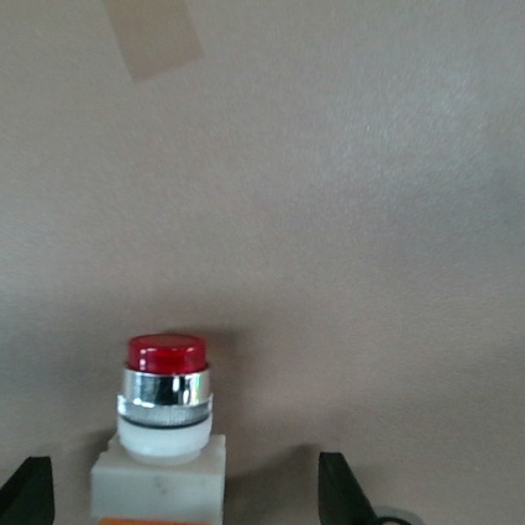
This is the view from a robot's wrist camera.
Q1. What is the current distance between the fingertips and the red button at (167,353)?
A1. About 54mm from the red button at (167,353).

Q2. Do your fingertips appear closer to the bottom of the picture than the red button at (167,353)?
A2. Yes.

